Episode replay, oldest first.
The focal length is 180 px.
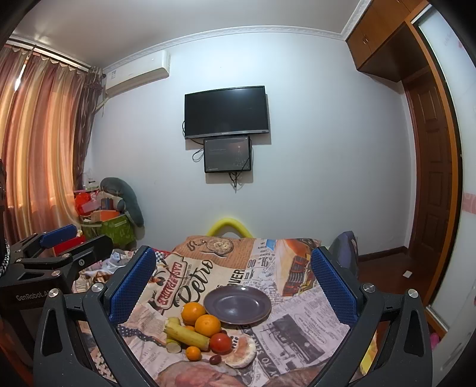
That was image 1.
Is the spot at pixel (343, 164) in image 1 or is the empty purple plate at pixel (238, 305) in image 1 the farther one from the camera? the spot at pixel (343, 164) in image 1
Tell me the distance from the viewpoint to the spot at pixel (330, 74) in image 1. 132 cm
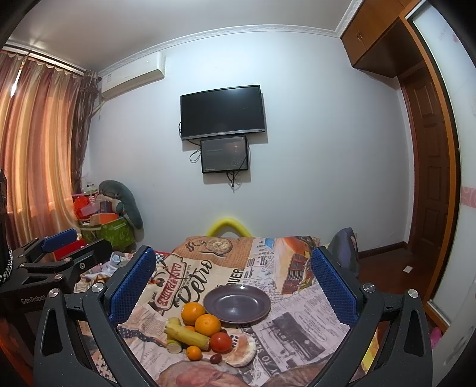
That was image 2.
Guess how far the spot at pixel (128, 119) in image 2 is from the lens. 162 cm
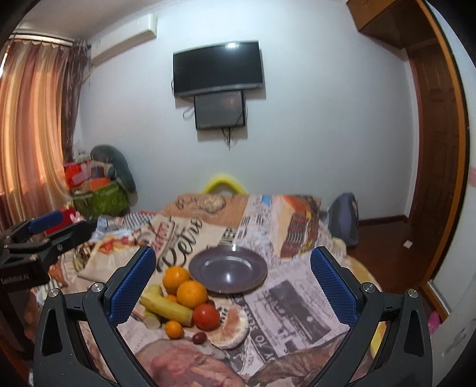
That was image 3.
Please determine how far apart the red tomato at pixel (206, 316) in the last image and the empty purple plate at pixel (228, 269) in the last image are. 17 cm
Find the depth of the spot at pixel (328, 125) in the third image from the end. 141 cm
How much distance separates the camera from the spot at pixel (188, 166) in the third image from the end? 161 cm
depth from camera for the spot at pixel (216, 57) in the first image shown 144 cm
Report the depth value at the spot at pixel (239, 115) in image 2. 143 cm
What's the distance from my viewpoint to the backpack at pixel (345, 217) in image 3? 128 cm
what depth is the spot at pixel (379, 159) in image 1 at 137 cm
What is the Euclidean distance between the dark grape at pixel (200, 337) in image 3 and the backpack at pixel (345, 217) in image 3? 142 cm
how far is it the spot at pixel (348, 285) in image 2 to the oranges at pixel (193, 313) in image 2 44 cm
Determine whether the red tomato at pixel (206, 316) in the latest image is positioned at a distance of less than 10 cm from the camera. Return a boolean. false
